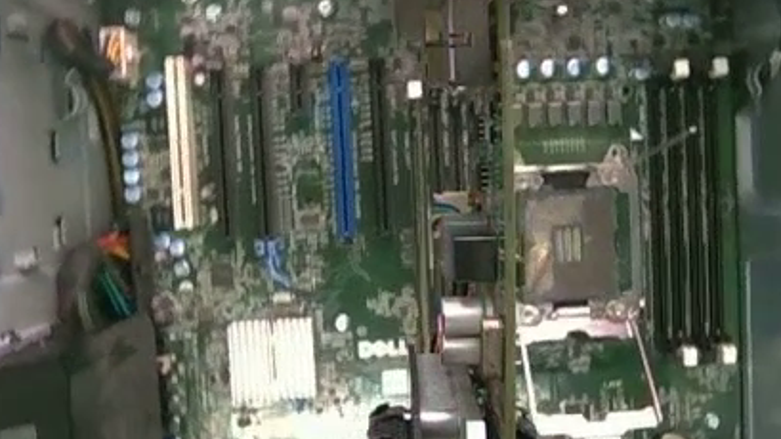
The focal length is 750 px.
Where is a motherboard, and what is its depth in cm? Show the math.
Position in the image: (293, 142)
Endpoints: (154, 279), (732, 211)
Span in pixels = √((732 − 154)² + (279 − 211)²) = 582 px
Physical span ≈ 30.6 cm
Depth = focal length × physical span / span in pixels = 750 × 30.6 / 582 = 39.4 cm
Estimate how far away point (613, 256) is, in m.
0.40
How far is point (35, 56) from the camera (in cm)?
32.0
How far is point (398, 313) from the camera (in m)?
0.40
